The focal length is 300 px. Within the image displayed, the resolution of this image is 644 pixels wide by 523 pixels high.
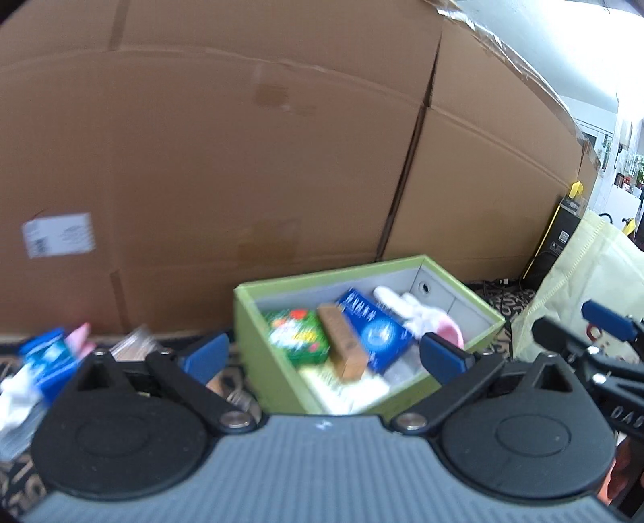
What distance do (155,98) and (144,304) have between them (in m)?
0.221

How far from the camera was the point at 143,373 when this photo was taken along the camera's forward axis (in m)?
0.081

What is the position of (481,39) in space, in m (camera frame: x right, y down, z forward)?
(0.225, -0.316, 0.291)

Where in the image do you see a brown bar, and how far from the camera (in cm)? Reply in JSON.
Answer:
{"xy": [342, 346], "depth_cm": 27.4}

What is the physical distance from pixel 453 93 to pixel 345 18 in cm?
18.0

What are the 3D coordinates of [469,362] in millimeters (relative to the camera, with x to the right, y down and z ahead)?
(51, 35, 91)

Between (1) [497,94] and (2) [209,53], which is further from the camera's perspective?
(1) [497,94]

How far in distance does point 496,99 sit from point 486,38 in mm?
102

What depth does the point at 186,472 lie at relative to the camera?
1.62 inches

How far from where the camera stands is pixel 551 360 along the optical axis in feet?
0.248

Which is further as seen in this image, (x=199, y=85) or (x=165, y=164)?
(x=165, y=164)

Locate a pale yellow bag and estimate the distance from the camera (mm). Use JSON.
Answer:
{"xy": [580, 273], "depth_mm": 336}

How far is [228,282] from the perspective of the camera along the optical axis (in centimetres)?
33.5

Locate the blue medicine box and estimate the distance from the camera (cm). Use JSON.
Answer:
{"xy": [376, 332], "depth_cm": 30.7}

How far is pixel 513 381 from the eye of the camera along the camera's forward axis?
0.077 m

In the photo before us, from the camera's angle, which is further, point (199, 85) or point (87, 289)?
point (87, 289)

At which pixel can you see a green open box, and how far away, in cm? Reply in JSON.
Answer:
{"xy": [282, 362], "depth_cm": 22.0}

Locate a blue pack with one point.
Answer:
[48, 362]

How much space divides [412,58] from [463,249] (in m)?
0.345

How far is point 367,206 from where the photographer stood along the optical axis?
0.368 meters

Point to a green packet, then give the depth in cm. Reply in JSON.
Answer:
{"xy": [298, 336], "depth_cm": 29.0}

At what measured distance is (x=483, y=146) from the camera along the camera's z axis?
0.391 meters

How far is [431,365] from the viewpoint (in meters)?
0.121
